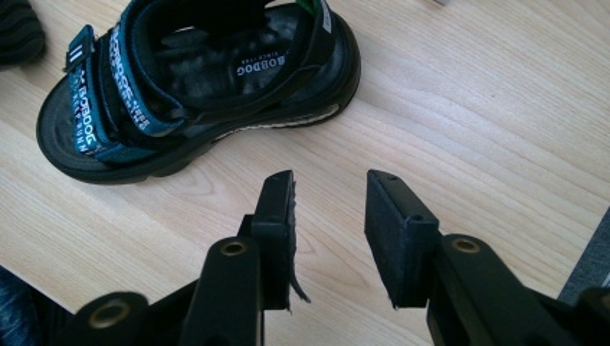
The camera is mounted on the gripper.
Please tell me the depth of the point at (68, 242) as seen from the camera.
8.2in
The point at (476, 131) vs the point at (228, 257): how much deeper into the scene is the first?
5.0in
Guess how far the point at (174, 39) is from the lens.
7.2in
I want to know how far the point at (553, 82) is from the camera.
7.7in
